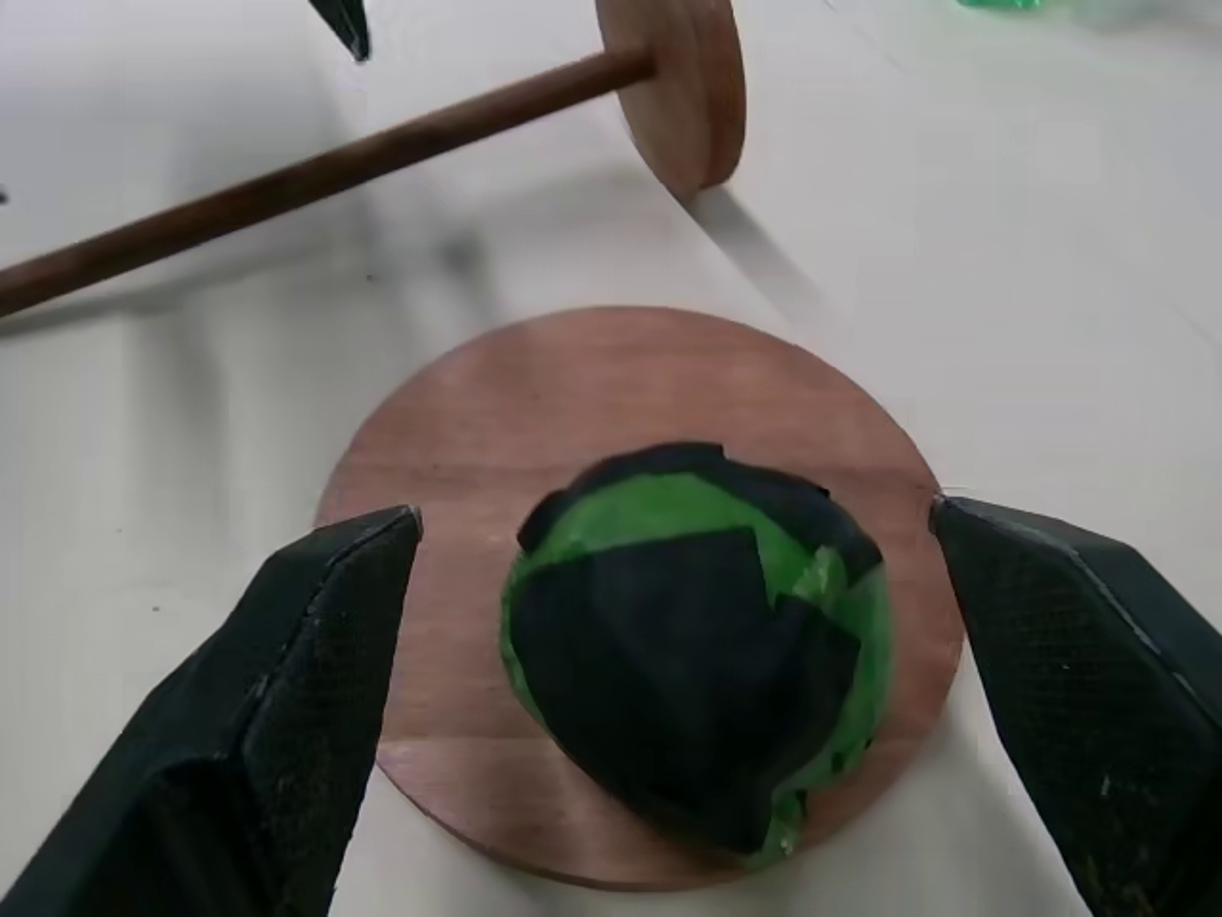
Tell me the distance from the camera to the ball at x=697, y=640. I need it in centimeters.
Approx. 9.4 centimeters
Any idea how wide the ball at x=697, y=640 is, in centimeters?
Approx. 5.7 centimeters
